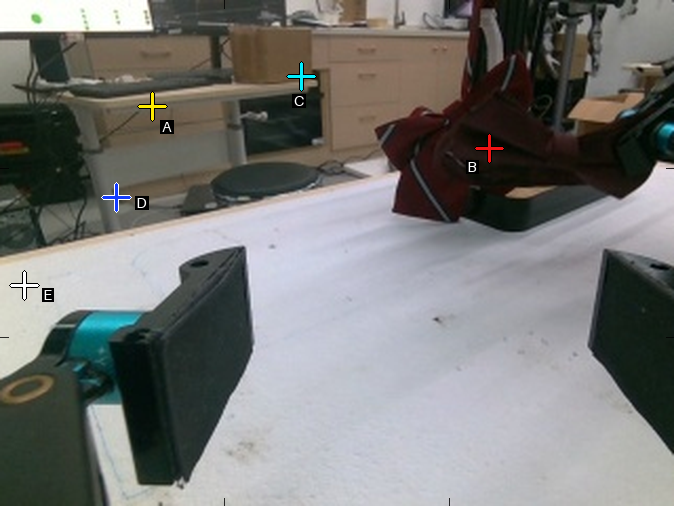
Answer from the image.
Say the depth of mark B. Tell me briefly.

Around 0.27 metres.

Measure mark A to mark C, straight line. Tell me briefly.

Somewhere around 0.60 metres.

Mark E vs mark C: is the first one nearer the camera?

yep

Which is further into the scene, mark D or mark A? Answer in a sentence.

Mark D is deeper.

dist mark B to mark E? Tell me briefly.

About 0.31 metres apart.

